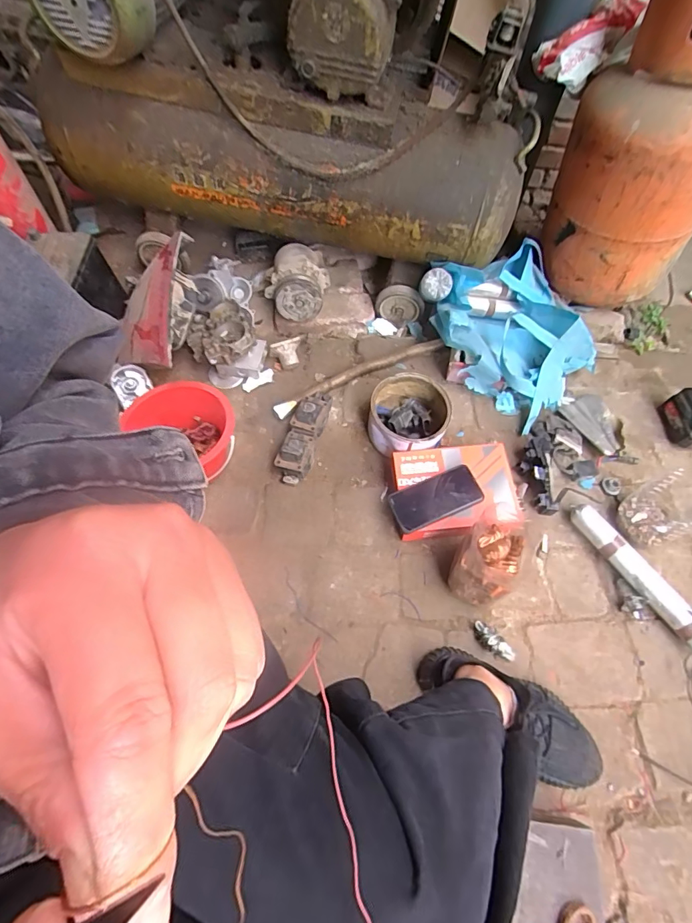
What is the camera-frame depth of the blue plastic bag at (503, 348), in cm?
98.4
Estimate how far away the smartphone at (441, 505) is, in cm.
78.4
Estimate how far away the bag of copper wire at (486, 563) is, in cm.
71.7
